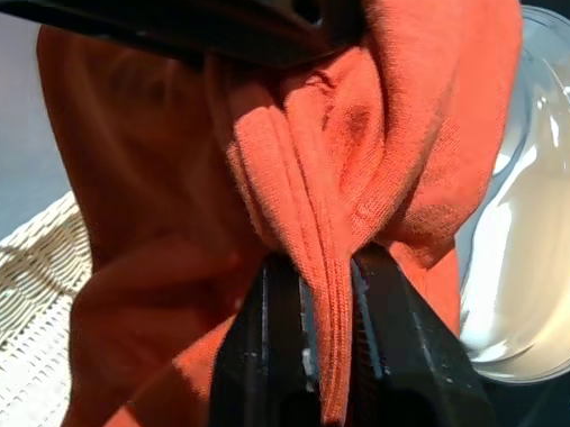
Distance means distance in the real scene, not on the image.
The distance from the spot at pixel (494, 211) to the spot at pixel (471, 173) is 0.215 metres.
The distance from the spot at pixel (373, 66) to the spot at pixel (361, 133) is 0.017 metres.
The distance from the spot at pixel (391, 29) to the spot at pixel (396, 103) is 0.018 metres.
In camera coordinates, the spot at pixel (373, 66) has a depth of 0.106 metres.
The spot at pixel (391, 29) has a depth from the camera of 0.103 metres.
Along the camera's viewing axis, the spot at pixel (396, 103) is 0.103 metres out.
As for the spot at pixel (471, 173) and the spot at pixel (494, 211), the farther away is the spot at pixel (494, 211).
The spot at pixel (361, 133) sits 0.105 metres from the camera.
